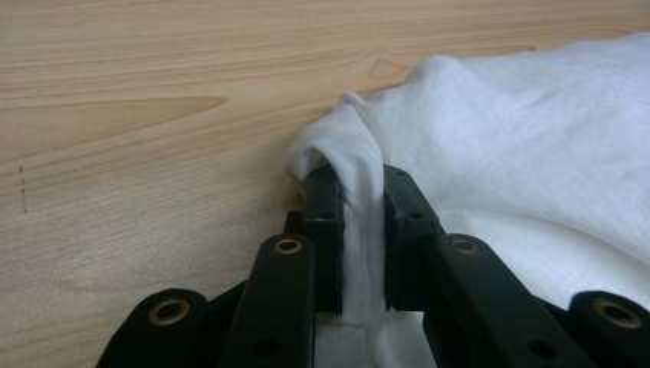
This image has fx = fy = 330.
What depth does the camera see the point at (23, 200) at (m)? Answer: 0.094 m
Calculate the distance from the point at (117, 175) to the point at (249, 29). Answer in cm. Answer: 8.2 cm
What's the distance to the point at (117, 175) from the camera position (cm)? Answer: 10.2 cm
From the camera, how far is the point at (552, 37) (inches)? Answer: 7.8 in
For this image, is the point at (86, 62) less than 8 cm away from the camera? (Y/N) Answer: N
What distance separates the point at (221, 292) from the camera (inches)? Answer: 3.7 in
